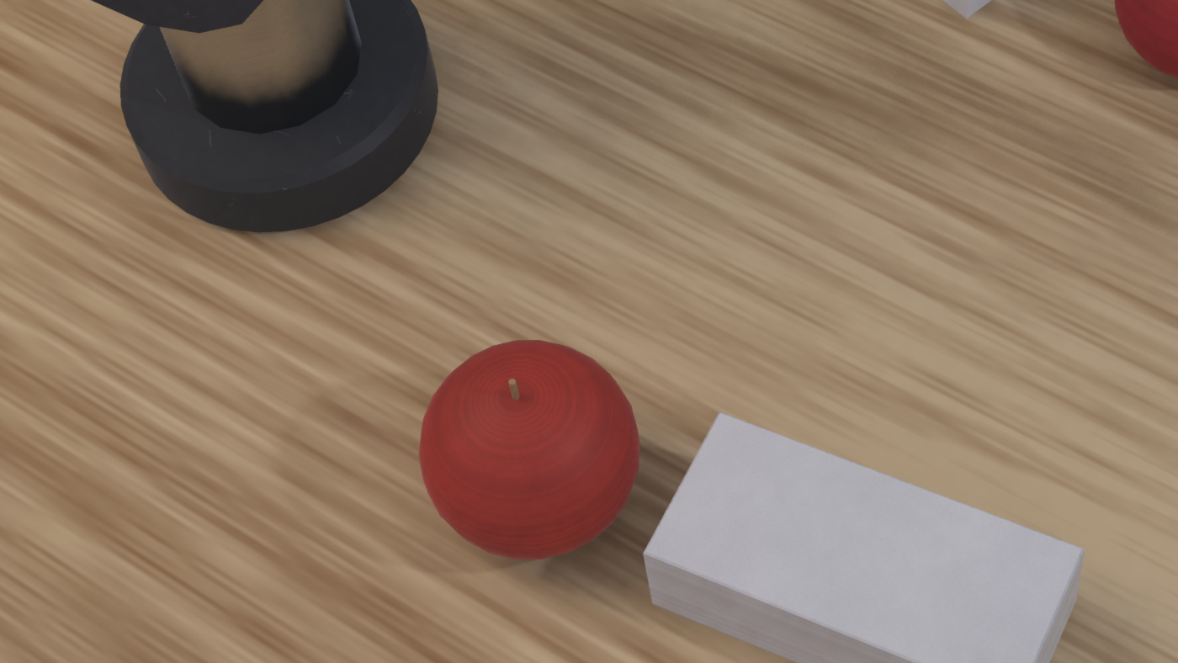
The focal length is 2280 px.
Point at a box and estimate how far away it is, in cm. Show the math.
Position in the image: (851, 560)
Opposite edges: (669, 504), (1054, 648)
Apparent size = sqrt((1054 - 669)^2 + (648 - 504)^2) = 411 px
Physical size ≈ 14.0 cm
Distance = focal length * physical size / apparent size = 2280 * 14.0 / 411 = 77.7 cm
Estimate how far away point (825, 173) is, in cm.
91.7
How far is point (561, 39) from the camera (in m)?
0.970
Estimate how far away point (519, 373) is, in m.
0.795
